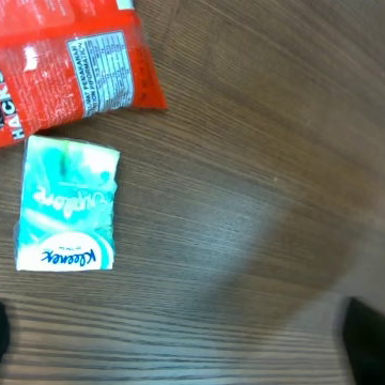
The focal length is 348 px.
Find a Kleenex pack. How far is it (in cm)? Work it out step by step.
Pixel: (68, 203)
Opposite edges: (64, 270), (71, 140)
Span in pixels = √((71 - 64)² + (270 - 140)²) = 130 px
Actual span ≈ 7.1 cm
Depth = focal length × actual span / span in pixels = 348 × 7.1 / 130 = 19.0 cm
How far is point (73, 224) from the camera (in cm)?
18.9
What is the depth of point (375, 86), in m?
0.34
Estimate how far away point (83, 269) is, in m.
0.20
